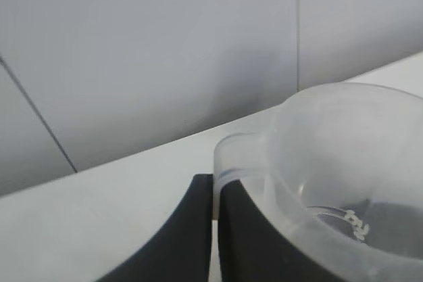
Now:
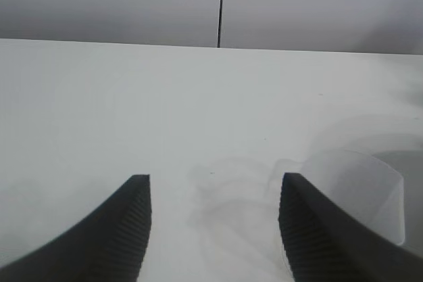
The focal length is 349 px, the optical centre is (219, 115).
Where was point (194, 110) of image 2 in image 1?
out of view
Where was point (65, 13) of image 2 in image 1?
out of view
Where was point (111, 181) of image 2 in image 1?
out of view
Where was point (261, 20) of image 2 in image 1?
[102, 126]
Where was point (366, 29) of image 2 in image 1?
[212, 99]
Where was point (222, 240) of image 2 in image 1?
out of view
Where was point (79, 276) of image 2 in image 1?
on the gripper
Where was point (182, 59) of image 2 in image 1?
[14, 214]
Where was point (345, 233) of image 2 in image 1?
on the gripper
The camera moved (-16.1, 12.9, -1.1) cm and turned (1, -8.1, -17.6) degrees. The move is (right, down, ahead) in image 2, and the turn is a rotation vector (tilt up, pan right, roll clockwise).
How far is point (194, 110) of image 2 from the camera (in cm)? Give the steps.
In image 1: out of view, so can't triangulate
Estimated depth: about 37.8 cm
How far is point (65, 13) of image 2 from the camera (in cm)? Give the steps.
In image 1: out of view, so can't triangulate
Estimated depth: about 51.8 cm
